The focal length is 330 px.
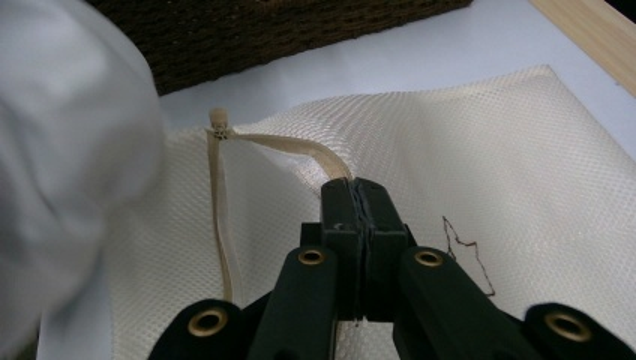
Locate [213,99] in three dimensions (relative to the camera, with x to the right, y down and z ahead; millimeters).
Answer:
(-103, -79, 323)

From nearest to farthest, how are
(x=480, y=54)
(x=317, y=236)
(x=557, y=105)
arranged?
(x=317, y=236)
(x=557, y=105)
(x=480, y=54)

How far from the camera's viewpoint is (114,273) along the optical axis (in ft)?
0.670

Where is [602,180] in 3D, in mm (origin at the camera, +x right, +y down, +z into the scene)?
(207, 1, 235)

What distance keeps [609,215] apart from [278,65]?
30.2 centimetres

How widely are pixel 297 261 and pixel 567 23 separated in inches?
14.87

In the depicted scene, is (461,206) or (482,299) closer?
(482,299)

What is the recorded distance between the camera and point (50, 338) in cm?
23.0

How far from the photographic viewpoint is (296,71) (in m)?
0.328

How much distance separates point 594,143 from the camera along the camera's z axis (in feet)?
0.821

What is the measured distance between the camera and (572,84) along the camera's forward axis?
281mm

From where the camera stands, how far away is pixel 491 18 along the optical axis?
1.088 ft

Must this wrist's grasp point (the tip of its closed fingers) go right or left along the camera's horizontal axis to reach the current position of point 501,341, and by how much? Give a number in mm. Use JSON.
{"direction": "right", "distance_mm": 18}

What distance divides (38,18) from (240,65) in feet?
0.780

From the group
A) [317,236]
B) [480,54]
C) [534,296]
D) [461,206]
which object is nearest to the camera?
[317,236]

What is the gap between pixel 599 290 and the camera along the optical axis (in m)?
0.203

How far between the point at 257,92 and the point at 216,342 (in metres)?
0.294

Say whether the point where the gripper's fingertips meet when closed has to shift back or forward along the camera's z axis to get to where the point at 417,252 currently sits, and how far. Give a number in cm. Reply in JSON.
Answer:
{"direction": "back", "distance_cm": 4.1}

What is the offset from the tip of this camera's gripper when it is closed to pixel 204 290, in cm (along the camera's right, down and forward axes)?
(-7.5, 5.8, 7.9)

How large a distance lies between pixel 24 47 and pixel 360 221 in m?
0.112

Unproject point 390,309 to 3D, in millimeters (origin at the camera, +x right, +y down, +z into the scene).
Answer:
(17, 31, 77)

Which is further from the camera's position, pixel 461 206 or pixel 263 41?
pixel 263 41

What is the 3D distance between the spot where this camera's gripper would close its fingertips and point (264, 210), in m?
0.079

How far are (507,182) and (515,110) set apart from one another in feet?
0.235

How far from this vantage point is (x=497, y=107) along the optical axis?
277 millimetres

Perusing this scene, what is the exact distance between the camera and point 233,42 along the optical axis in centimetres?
30.3

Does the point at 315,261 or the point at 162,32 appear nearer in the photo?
the point at 315,261
